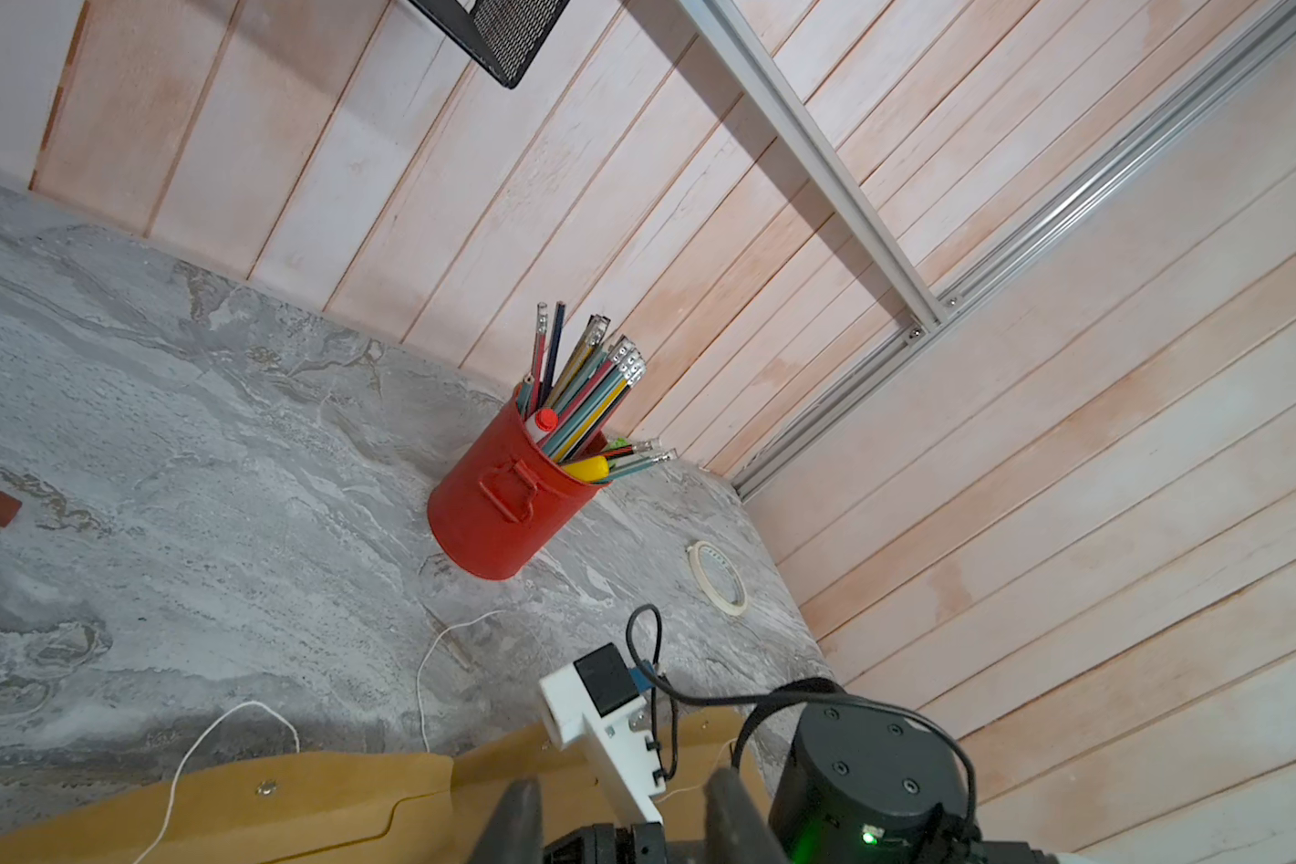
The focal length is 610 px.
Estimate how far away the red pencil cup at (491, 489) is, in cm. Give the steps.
Real size ≈ 8.4 cm
Edge pixels: (460, 459), (545, 543)
Size in pixels = √((545 − 460)² + (543 − 459)²) = 120 px
Depth = focal length × real size ÷ size in pixels = 610 × 8.4 ÷ 120 = 42.7 cm
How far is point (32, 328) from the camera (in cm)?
34.1
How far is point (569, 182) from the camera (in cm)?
57.0
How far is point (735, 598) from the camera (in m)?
0.731
